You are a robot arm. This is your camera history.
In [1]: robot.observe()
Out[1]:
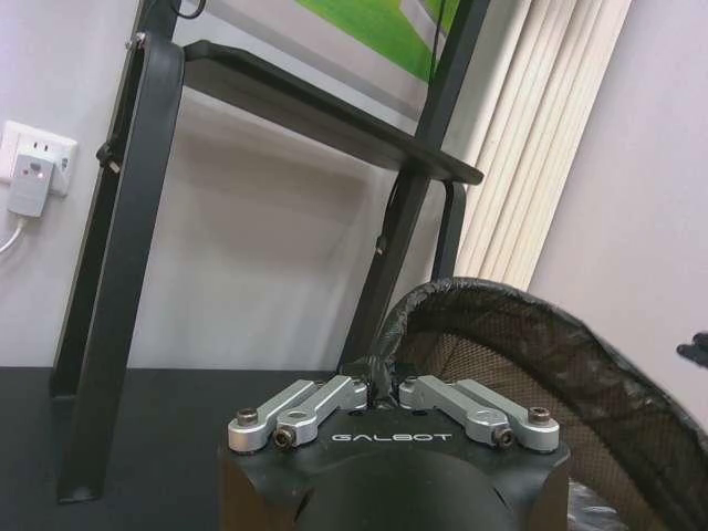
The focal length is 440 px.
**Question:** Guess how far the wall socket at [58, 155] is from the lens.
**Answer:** approximately 25.0 inches

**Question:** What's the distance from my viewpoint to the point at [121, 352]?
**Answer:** approximately 18.3 inches

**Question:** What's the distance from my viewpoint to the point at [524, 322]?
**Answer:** approximately 11.4 inches

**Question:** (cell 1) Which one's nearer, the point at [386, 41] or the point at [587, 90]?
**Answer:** the point at [386, 41]

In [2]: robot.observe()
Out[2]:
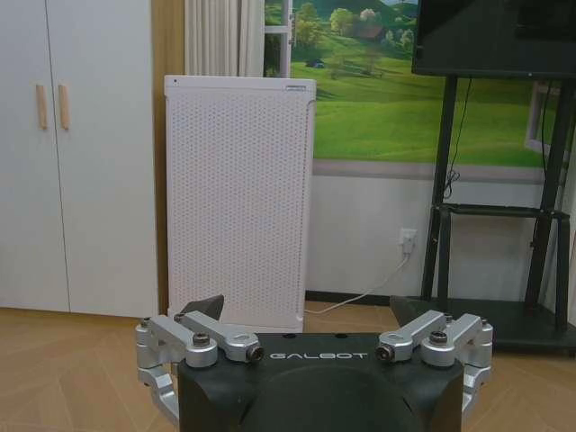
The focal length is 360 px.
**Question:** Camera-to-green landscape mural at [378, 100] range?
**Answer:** approximately 68.7 inches

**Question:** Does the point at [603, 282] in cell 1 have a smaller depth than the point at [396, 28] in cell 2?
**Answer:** yes

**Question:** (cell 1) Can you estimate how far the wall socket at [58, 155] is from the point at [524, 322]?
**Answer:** approximately 26.8 inches

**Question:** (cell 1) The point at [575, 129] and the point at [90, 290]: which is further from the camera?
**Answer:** the point at [575, 129]

